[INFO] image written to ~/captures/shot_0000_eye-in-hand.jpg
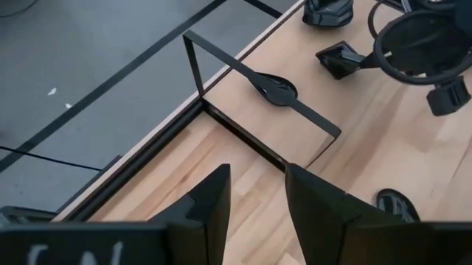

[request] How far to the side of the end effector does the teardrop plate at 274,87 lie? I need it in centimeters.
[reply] right 2.5
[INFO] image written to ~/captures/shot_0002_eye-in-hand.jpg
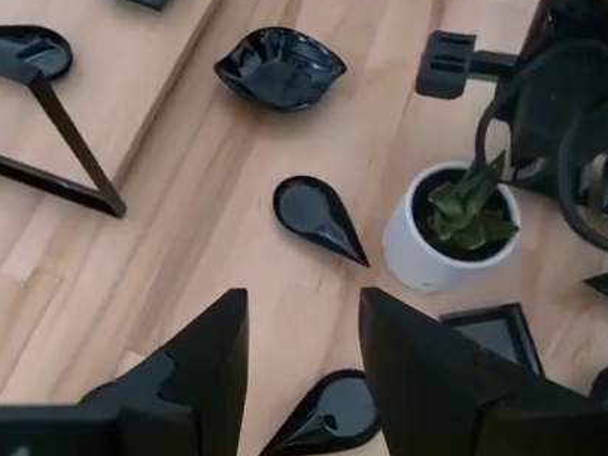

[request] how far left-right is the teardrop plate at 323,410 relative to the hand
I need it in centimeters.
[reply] right 3.0
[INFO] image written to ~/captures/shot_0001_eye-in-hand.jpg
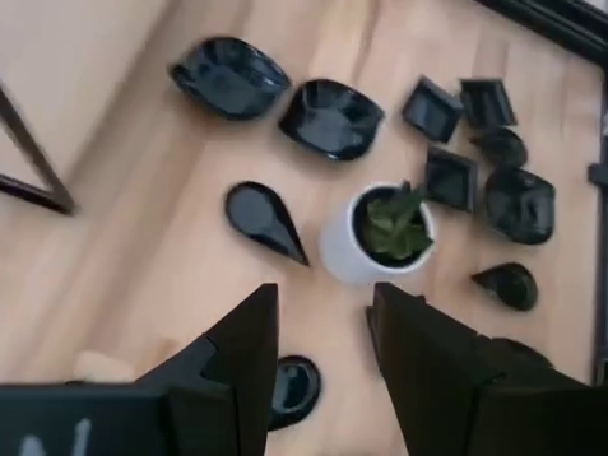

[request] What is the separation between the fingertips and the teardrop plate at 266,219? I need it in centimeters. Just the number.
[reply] 25.3
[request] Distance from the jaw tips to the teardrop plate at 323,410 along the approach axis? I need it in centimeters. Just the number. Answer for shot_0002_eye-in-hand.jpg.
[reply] 16.9
